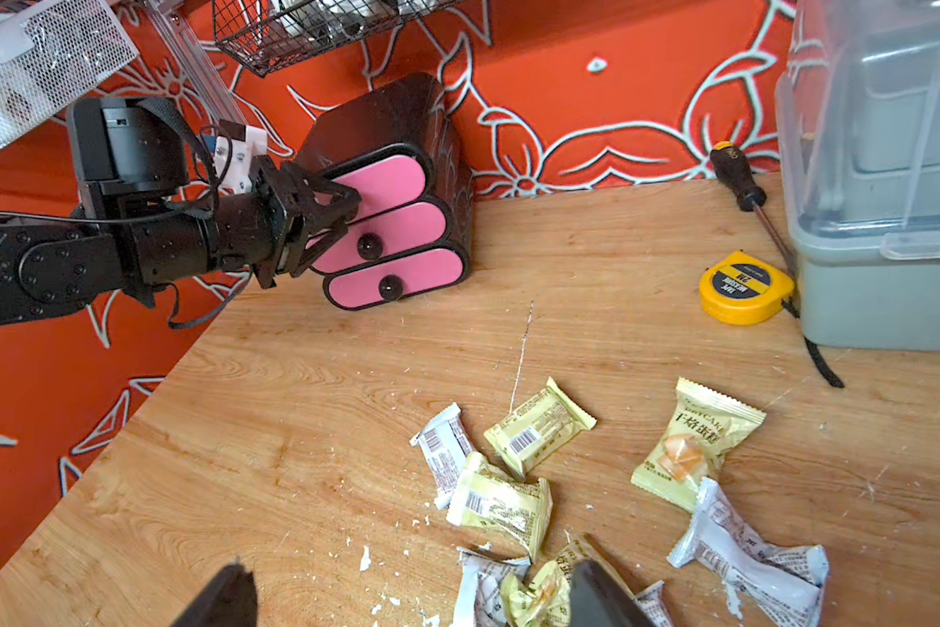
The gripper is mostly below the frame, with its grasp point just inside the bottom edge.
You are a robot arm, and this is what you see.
Does the end effector need a leftward or rightward shift to align with the yellow packet at (713, 421)? Answer in a sentence. Pretty sure it's right.
Tell me the distance from the viewpoint to the yellow packet at (713, 421). Give it in cm. Tell me briefly. Maybe 32.1 centimetres.
